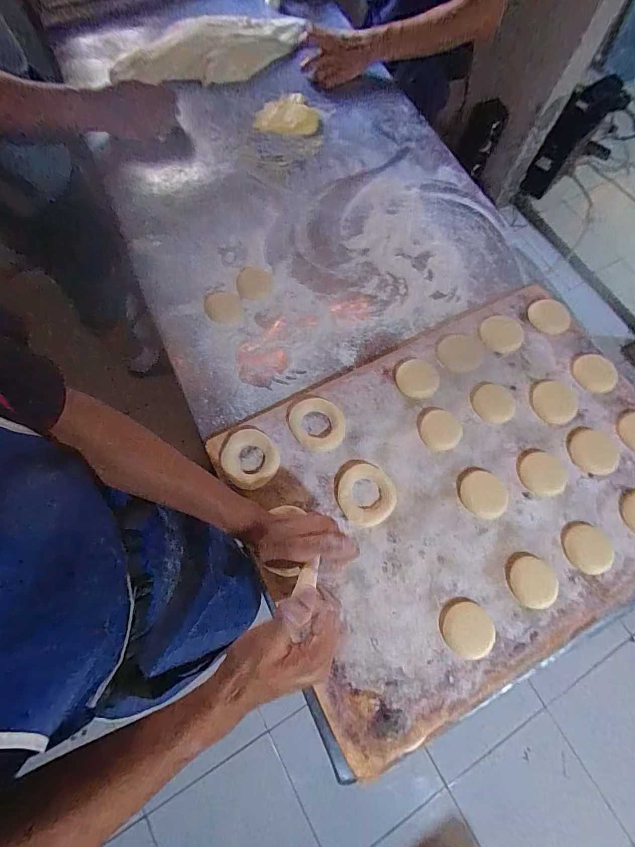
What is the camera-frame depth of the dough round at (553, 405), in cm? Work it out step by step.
Opposite edges: (530, 402), (578, 402)
Real size across the line of sight ≈ 7.0 cm
Size in the image = 578 - 530 = 48 px
Focal length ≈ 380 px
Distance from the camera = focal length * real size / size in the image = 380 * 7.0 / 48 = 55.4 cm
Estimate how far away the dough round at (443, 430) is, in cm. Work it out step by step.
Opposite edges: (418, 430), (462, 430)
Real size across the line of sight ≈ 6.2 cm
Size in the image = 462 - 418 = 44 px
Distance from the camera = focal length * real size / size in the image = 380 * 6.2 / 44 = 53.5 cm
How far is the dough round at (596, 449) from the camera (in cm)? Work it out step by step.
Opposite edges: (568, 452), (619, 452)
Real size across the line of sight ≈ 7.1 cm
Size in the image = 619 - 568 = 51 px
Distance from the camera = focal length * real size / size in the image = 380 * 7.1 / 51 = 52.9 cm
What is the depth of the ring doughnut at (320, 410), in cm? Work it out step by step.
Opposite edges: (287, 424), (346, 424)
Real size across the line of sight ≈ 8.2 cm
Size in the image = 346 - 287 = 59 px
Distance from the camera = focal length * real size / size in the image = 380 * 8.2 / 59 = 52.8 cm
